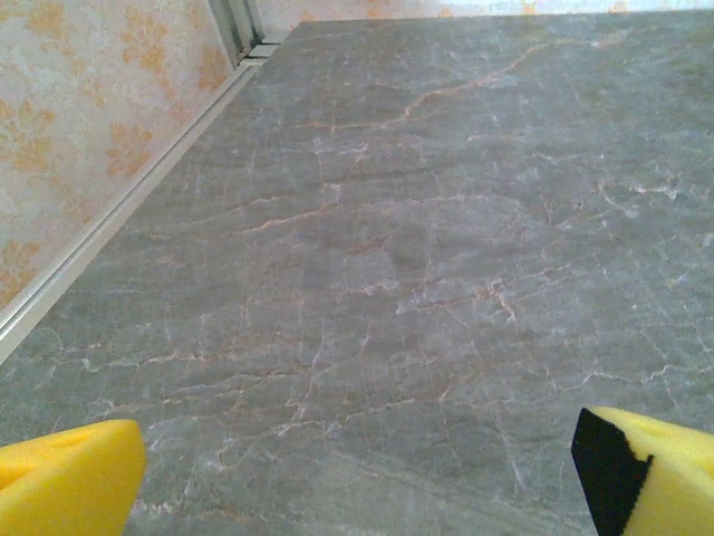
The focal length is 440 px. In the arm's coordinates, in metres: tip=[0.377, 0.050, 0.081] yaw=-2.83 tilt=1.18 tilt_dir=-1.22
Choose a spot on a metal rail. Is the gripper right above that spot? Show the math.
Metal rail: pixel (135, 201)
Going straight down, the gripper lands at: (382, 511)
Offset right in the picture ~ -0.155 m
Offset up in the picture ~ 0.185 m
Picture right, in the arm's axes = (cos(yaw), sin(yaw)) = (cos(-2.83), sin(-2.83)) = (-0.952, -0.307)
Picture up, in the arm's axes = (-sin(yaw), cos(yaw)) = (0.307, -0.952)
Move = offset right * picture right + offset up * picture up = -0.155 * (-0.952, -0.307) + 0.185 * (0.307, -0.952) = (0.204, -0.129) m
Target = tip + move = (0.377, 0.050) + (0.204, -0.129) = (0.581, -0.079) m
Distance to move = sqrt(0.204**2 + (-0.129)**2) = 0.241 m
Lined up (within 0.02 m)? 0.241 >= 0.02, so no
